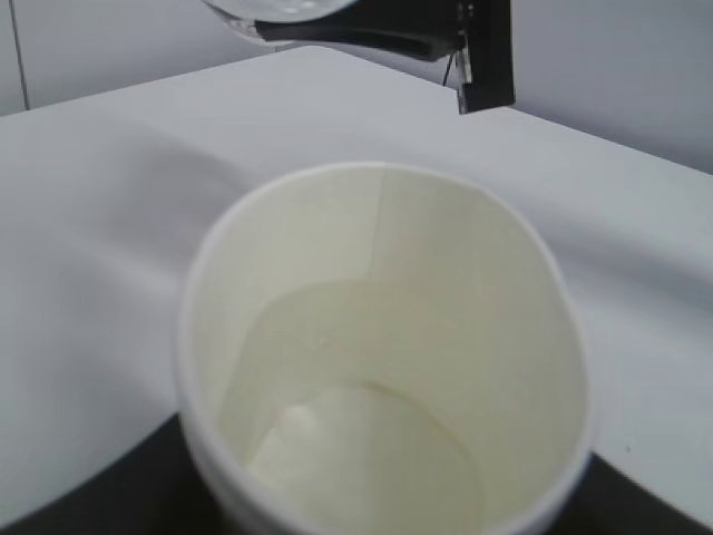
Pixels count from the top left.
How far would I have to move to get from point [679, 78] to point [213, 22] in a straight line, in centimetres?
44.0
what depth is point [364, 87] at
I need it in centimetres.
57.3
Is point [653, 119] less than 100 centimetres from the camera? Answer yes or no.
yes
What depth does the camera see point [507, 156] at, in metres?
0.481
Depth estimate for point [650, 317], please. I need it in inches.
12.2
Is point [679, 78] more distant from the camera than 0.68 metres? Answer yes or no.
no
